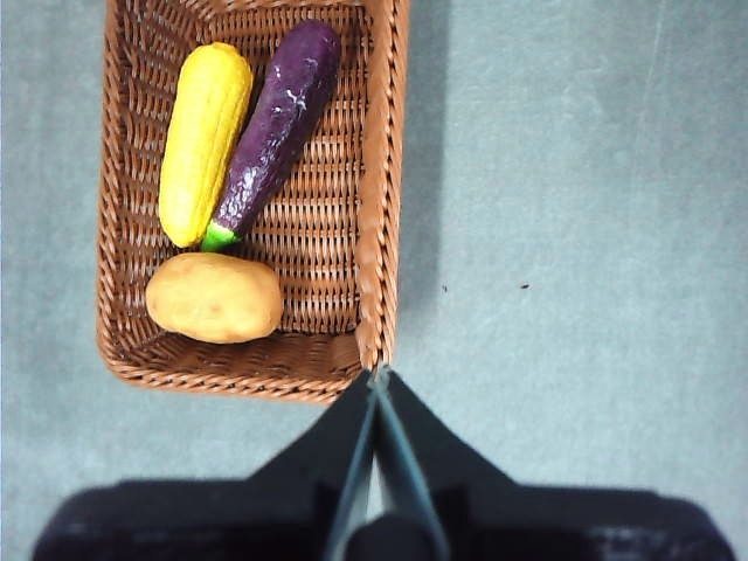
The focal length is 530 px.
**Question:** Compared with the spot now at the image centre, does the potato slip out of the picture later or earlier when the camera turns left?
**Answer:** later

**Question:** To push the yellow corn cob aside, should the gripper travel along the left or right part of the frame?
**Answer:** left

